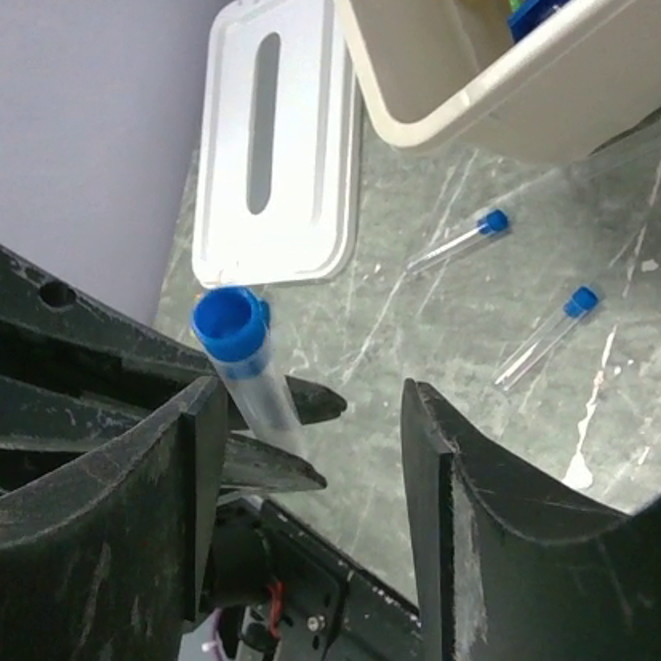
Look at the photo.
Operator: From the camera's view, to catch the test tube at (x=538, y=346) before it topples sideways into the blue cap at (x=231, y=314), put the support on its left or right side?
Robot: left
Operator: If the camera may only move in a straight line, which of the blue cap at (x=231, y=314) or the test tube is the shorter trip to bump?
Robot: the blue cap
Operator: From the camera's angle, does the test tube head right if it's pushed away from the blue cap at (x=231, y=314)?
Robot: yes
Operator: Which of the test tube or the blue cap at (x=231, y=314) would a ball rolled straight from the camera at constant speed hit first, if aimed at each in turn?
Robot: the blue cap
